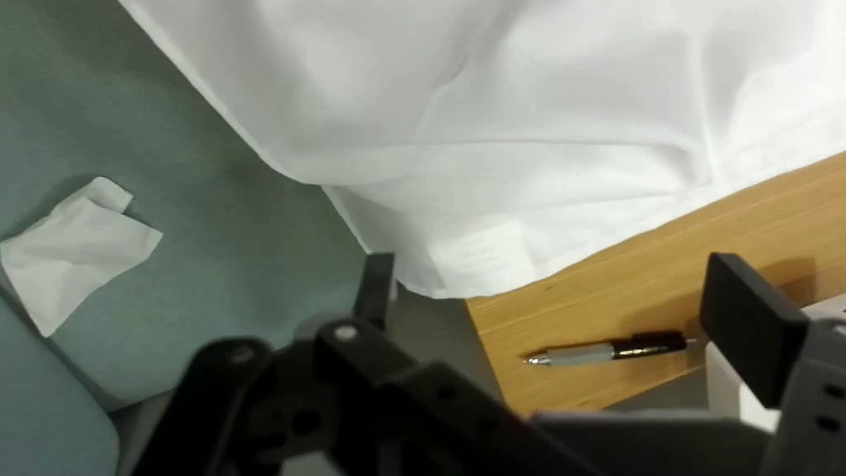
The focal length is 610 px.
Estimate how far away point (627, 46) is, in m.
0.35
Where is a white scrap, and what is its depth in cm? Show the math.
Position in the image: (73, 250)
Opposite edges: (17, 295), (124, 211)
Size in pixels = √((124 − 17)² + (295 − 211)²) = 136 px
Real size ≈ 12.7 cm
Distance = focal length × real size ÷ size in pixels = 610 × 12.7 ÷ 136 = 57.0 cm
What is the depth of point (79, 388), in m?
0.65
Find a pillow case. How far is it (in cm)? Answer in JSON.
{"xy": [481, 67], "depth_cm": 32.6}
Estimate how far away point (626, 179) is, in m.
0.39
